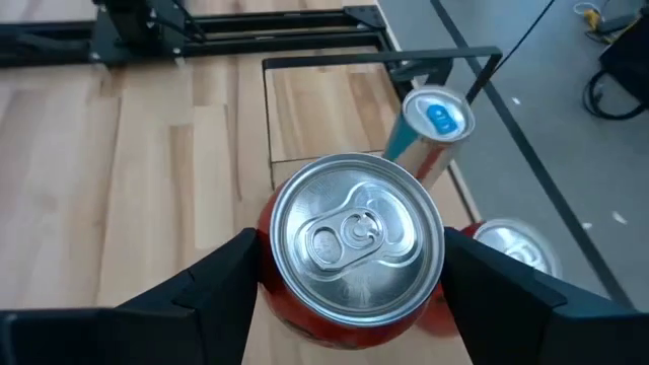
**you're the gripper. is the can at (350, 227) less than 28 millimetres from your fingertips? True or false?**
true

